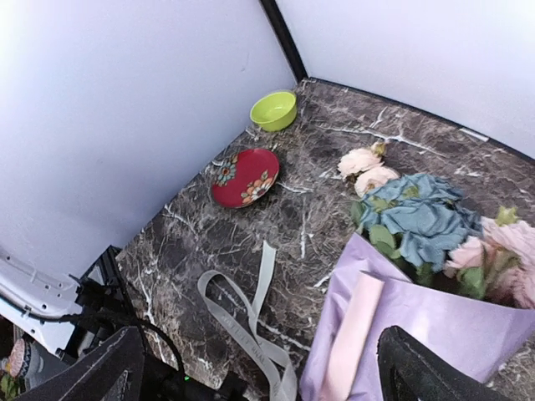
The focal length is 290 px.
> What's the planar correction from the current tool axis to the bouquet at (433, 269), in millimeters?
Right 198 mm, down 105 mm
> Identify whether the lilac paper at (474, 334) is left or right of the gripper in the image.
Right
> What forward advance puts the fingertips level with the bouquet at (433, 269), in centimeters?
15.9 cm
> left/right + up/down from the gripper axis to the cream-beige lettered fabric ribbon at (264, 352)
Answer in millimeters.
Right 6 mm, down 282 mm
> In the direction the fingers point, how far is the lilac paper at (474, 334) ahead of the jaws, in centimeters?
6.6 cm
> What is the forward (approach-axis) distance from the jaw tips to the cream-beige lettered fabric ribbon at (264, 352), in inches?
7.4 in
